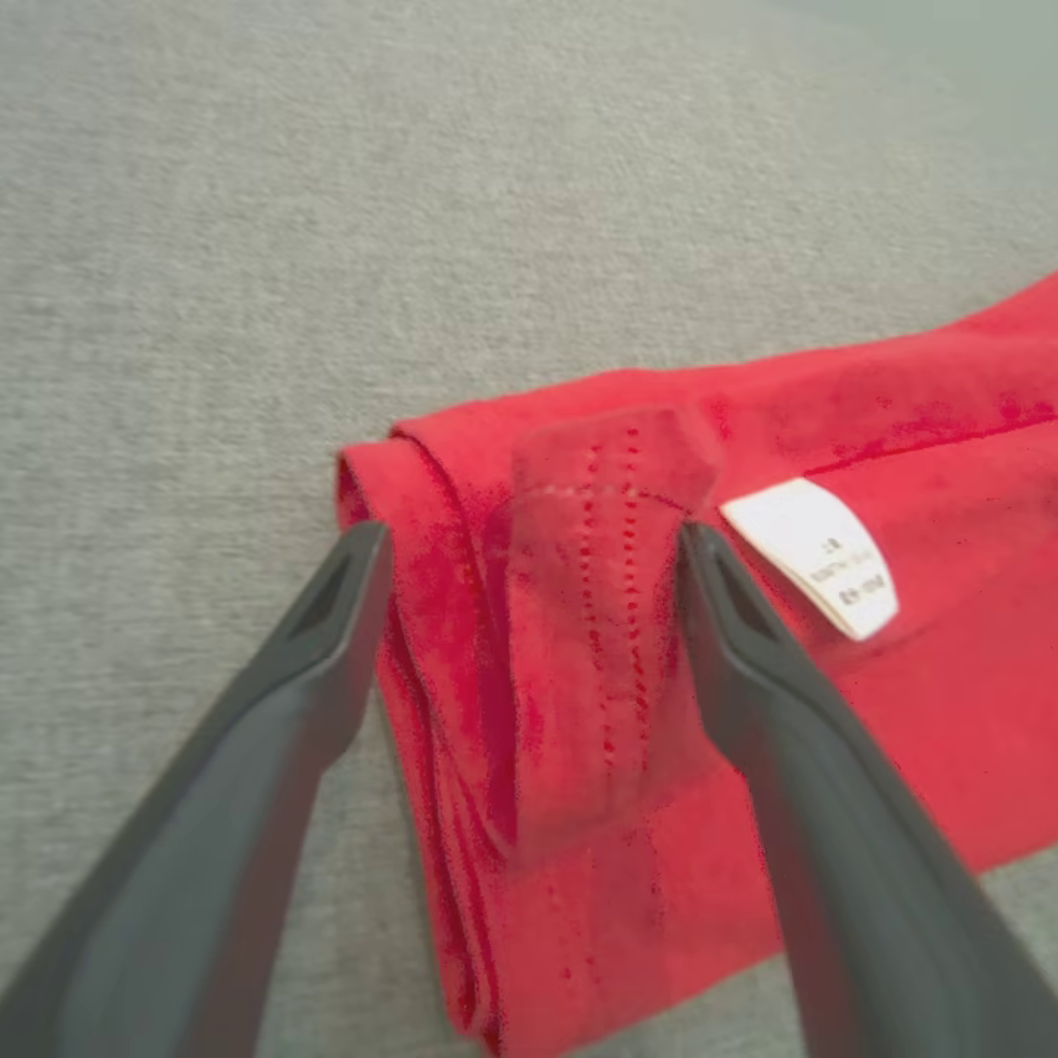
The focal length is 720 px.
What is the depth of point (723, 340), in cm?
18.4
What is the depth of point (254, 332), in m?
0.150
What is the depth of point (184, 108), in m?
0.182
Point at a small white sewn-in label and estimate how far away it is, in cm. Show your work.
Pixel: (810, 560)
Endpoints: (763, 491), (892, 617)
Span in the image = sqrt((892 - 763)^2 + (617 - 491)^2) = 180 px
True span: about 3.1 cm
Distance = focal length * true span / span in the image = 720 * 3.1 / 180 = 12.4 cm
